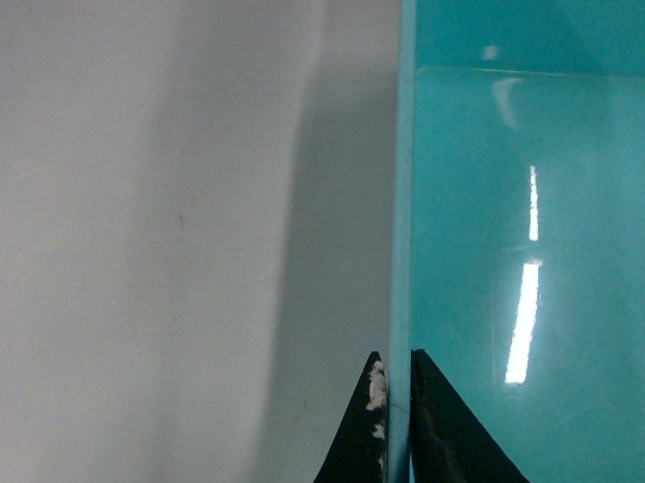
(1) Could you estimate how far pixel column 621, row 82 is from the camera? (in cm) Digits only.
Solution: 21.8
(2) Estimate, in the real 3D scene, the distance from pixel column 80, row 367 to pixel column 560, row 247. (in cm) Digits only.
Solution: 19.7
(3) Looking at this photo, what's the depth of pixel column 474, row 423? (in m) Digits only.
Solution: 0.075
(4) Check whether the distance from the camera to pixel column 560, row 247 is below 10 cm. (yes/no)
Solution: no
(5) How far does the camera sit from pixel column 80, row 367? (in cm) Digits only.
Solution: 18.9
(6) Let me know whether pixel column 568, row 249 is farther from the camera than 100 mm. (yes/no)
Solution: yes
